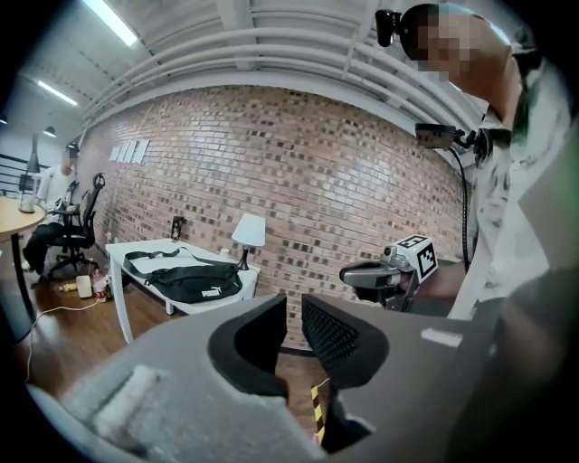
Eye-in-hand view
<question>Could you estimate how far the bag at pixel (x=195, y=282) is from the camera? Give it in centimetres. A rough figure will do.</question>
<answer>46 cm</answer>
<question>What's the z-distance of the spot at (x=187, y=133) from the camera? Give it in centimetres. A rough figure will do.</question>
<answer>98 cm</answer>
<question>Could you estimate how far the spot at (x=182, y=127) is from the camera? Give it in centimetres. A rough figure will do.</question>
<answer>98 cm</answer>
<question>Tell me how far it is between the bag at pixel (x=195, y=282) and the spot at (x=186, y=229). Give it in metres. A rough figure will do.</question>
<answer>0.75 m</answer>
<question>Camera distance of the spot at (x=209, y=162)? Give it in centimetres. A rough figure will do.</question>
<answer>98 cm</answer>
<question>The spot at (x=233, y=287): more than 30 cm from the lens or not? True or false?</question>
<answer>true</answer>
